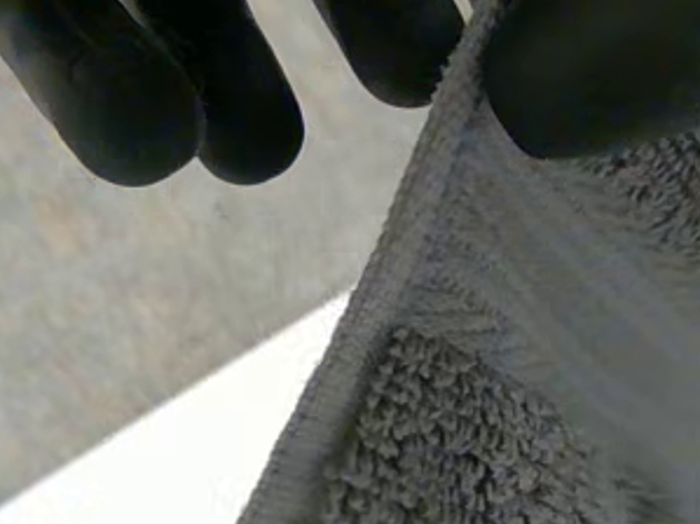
Question: Measure the straight-line distance from the point at x=270, y=260 to the point at x=8, y=352. [centimeters] Round it. Answer in JSON.
Answer: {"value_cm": 20}

Question: what is distance between the point at x=78, y=396 and the point at x=211, y=424
[centimeters] Round it. Answer in JSON.
Answer: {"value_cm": 13}

Question: Range to the point at x=305, y=225? [centimeters] Round it. Answer in JSON.
Answer: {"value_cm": 70}

